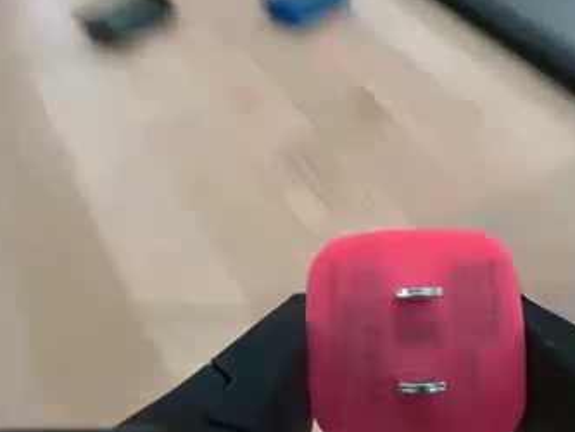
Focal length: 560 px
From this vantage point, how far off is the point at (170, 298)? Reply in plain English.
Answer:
The camera is 27.3 cm from the point at (170, 298).
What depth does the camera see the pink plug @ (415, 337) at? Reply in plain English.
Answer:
The pink plug @ (415, 337) sits about 8.6 cm away.
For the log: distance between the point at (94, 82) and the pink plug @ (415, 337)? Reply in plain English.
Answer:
About 35.5 cm.
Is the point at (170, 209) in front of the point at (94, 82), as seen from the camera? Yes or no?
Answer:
yes
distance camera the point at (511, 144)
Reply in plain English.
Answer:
Roughly 32.6 cm.
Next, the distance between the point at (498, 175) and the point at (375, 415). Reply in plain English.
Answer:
I'd say 25.7 cm.
